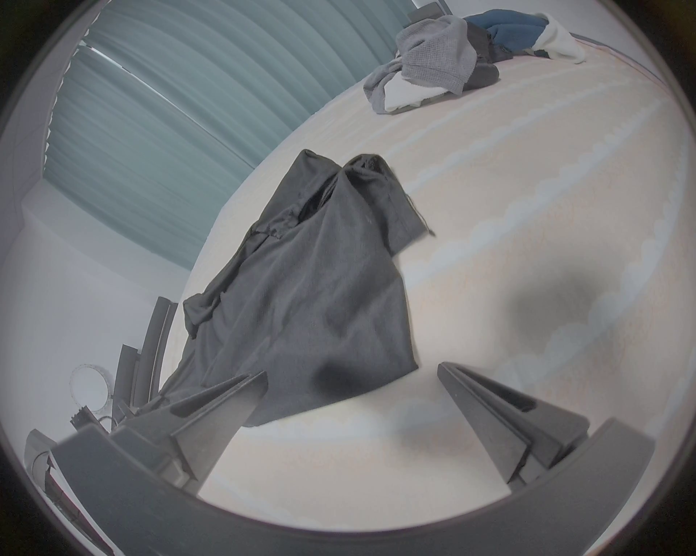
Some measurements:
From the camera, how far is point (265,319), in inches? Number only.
6.9

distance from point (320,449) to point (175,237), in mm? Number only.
2443

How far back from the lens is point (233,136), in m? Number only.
1.036

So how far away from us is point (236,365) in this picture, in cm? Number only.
17.8

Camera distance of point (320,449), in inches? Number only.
3.8

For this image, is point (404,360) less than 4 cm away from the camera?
No

